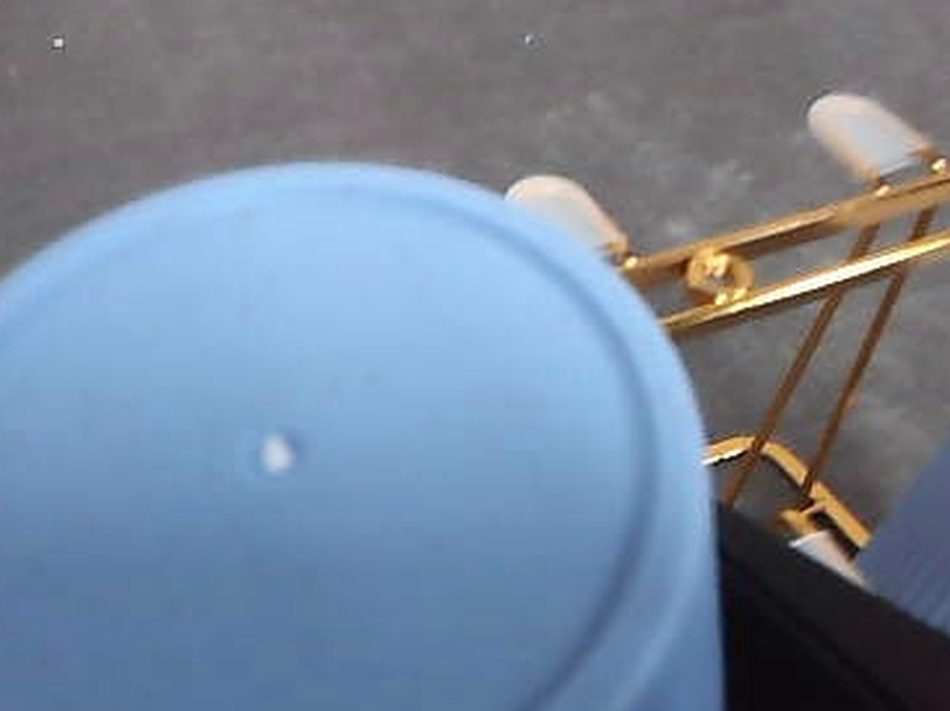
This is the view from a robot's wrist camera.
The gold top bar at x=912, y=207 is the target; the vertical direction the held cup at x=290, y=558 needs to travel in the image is up.
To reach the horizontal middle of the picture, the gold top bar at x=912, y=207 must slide left.
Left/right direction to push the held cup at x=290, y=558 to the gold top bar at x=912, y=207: right.
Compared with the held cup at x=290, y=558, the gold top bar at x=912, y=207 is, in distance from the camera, farther.
